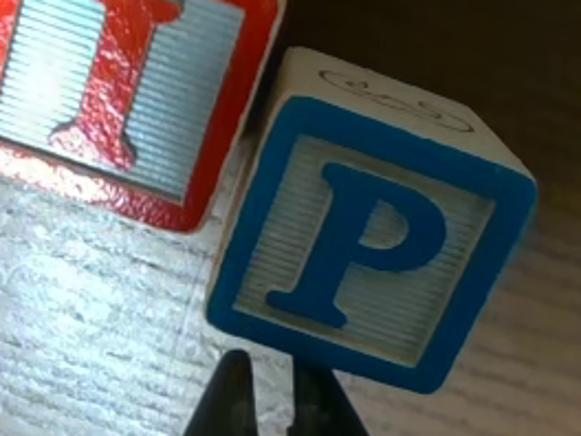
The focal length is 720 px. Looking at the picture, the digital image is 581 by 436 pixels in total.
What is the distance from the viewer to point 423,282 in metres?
0.082

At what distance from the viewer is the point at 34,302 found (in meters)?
0.118

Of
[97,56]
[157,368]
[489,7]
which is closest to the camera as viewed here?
[97,56]

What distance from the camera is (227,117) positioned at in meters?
0.075

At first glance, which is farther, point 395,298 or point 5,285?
point 5,285

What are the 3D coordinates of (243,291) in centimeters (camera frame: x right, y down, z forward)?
(-0.5, 0.8, 8.2)

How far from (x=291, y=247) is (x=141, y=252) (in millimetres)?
42

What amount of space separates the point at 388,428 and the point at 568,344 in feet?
0.108

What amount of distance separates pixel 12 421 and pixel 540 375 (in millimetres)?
91

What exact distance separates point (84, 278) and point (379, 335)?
0.178ft

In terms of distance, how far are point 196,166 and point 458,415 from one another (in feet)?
0.237

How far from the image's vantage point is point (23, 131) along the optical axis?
0.250 ft

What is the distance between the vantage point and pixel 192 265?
0.379 ft

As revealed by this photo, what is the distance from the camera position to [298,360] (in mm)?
87

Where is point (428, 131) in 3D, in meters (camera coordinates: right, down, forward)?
(0.015, -0.010, 0.079)

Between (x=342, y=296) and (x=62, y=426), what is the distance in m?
0.071

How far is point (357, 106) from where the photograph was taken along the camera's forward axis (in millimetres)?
78

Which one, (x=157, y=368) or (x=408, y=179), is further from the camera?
(x=157, y=368)

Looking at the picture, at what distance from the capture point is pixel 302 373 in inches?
3.41

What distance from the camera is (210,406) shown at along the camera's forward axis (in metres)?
0.079

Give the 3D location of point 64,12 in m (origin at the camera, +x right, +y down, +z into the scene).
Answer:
(-0.023, -0.021, 0.071)

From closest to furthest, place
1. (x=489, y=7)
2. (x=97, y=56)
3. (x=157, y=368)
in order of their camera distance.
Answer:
(x=97, y=56)
(x=489, y=7)
(x=157, y=368)

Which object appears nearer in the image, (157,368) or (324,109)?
(324,109)
